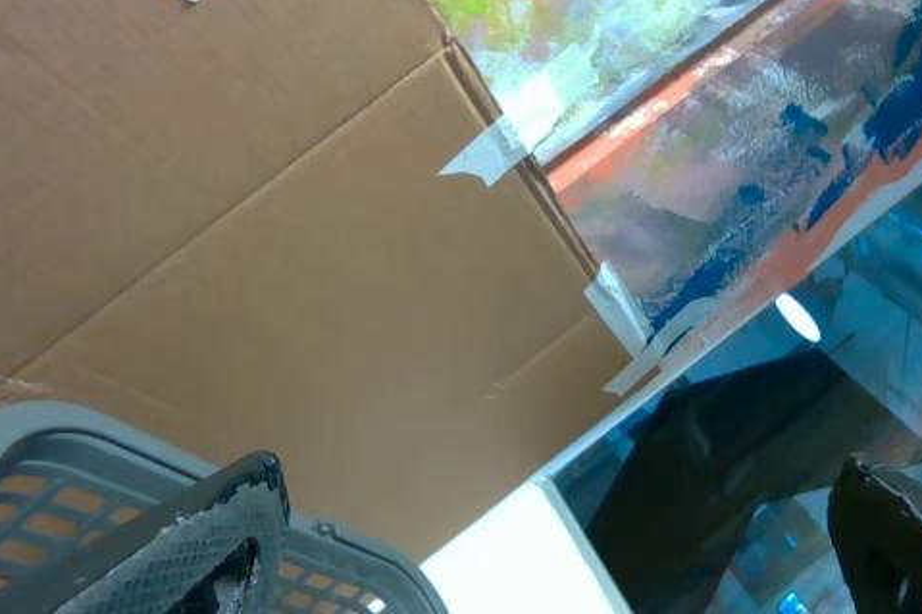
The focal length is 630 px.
(1) If I wanted my jaws lined up with the grey basket at column 52, row 476, how far would I slide sideways?
Solution: Left 11.5 inches
(2) Depth estimate for the grey basket at column 52, row 476, please.
Solution: 14.2 inches
